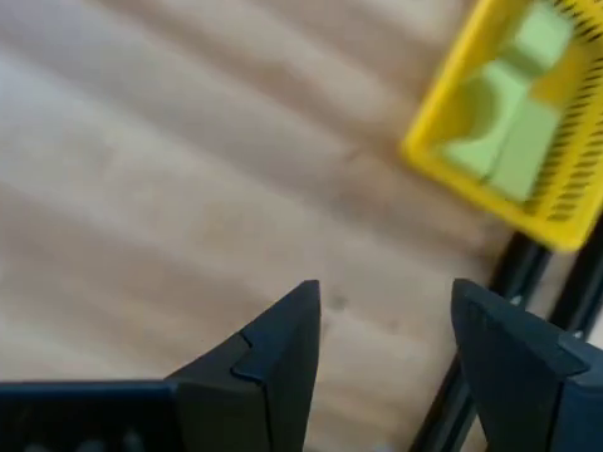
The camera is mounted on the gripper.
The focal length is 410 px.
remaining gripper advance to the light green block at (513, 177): 5.9 inches
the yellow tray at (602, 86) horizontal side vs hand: Right
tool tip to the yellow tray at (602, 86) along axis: 6.9 inches
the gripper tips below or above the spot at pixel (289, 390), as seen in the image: Above
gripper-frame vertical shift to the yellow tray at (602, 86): Up 2.0 inches
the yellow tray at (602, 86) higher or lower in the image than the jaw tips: Higher
